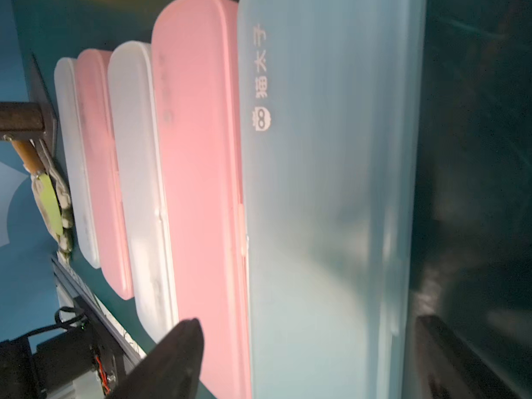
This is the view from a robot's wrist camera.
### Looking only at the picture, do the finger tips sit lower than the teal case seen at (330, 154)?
yes

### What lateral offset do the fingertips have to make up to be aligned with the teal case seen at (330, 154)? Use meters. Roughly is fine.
right: 0.01 m

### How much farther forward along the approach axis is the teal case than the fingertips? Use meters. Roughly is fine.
about 0.03 m

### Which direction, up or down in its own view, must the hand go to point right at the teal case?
up

